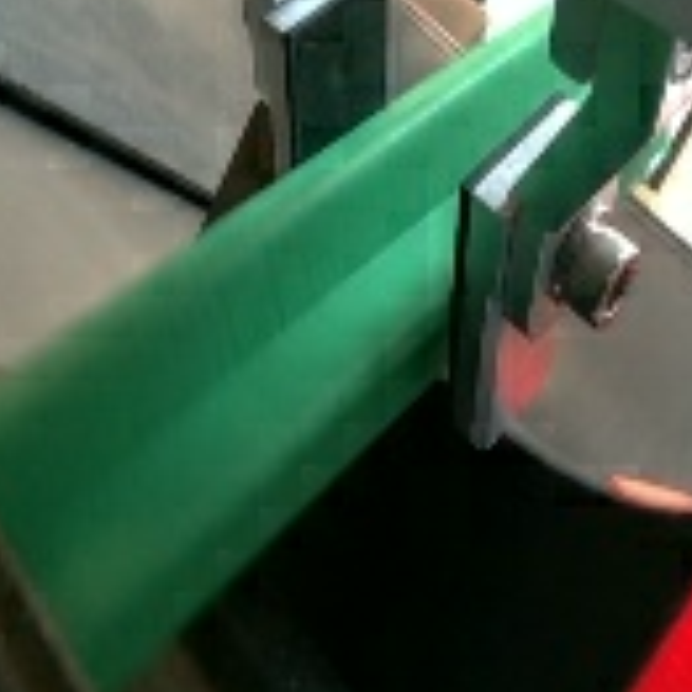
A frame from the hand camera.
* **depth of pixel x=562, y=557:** 142 mm
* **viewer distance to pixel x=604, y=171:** 111 mm
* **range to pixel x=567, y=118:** 114 mm
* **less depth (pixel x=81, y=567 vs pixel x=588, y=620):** Pixel x=81, y=567
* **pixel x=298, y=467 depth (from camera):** 108 mm
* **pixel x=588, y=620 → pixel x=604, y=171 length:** 60 mm
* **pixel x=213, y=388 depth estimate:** 108 mm
